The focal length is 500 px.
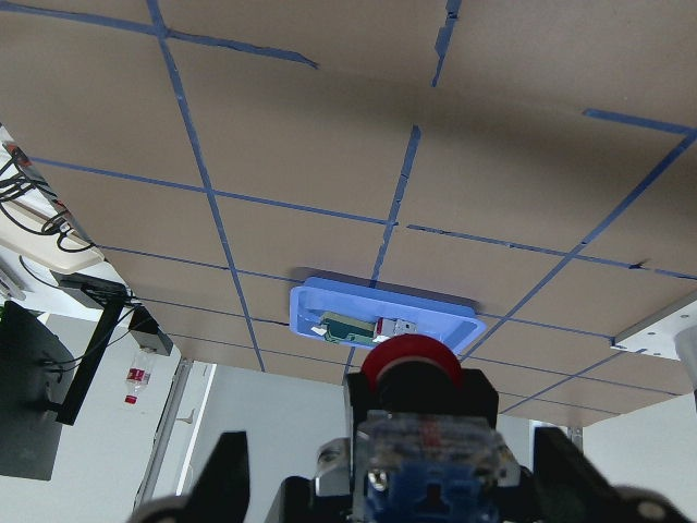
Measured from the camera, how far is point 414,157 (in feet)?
1.739

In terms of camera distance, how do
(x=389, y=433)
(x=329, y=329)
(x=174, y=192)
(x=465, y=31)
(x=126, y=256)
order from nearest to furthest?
(x=389, y=433)
(x=465, y=31)
(x=174, y=192)
(x=126, y=256)
(x=329, y=329)

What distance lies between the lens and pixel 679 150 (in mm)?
466

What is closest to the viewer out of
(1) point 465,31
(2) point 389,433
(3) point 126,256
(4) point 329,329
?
(2) point 389,433

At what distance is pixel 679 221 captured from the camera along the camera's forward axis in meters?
0.560

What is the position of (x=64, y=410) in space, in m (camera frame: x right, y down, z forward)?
(-0.692, 0.363, 1.197)

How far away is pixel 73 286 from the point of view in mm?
1258

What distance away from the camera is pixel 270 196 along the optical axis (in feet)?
2.097

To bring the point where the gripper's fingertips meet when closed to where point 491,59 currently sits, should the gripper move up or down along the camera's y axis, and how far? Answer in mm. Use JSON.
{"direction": "up", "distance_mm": 221}

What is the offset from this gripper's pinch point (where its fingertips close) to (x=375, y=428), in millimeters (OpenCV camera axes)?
(-5, -10, -11)

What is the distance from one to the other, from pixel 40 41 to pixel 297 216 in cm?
33.4

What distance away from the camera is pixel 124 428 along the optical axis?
2.148 metres

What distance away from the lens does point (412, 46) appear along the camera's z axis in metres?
0.409

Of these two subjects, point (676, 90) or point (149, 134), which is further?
point (149, 134)

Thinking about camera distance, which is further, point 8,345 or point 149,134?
point 8,345

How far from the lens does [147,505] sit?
0.363ft

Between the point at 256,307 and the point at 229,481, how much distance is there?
914mm

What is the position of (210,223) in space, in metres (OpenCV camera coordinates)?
(-0.209, -0.050, 0.730)

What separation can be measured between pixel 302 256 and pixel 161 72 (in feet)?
1.191

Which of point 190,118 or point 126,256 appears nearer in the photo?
point 190,118

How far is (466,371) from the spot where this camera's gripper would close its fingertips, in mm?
42

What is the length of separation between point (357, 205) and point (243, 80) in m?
0.216

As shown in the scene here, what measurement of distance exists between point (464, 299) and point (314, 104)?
462 mm

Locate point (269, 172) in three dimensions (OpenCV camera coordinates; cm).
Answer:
(-10.0, -10.1, 59.3)

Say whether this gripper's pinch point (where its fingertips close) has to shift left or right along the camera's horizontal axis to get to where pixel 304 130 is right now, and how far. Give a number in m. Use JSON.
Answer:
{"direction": "left", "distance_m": 0.063}

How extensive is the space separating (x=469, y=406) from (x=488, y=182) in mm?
416

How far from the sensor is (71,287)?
126.3cm
